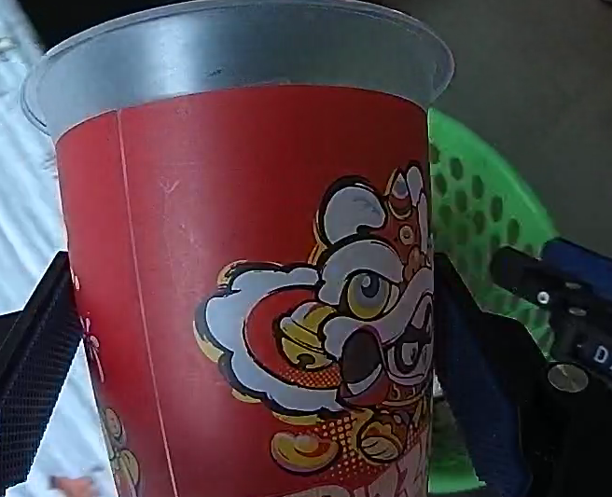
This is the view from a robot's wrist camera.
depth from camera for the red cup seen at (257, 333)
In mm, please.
Approximately 84mm
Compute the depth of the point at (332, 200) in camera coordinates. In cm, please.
Approximately 9cm
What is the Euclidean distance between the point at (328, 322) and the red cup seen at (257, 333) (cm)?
Approximately 1cm
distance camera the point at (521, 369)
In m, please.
Approximately 0.09m
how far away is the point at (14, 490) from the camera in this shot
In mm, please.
Approximately 183mm
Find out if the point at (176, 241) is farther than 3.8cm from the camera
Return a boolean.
True
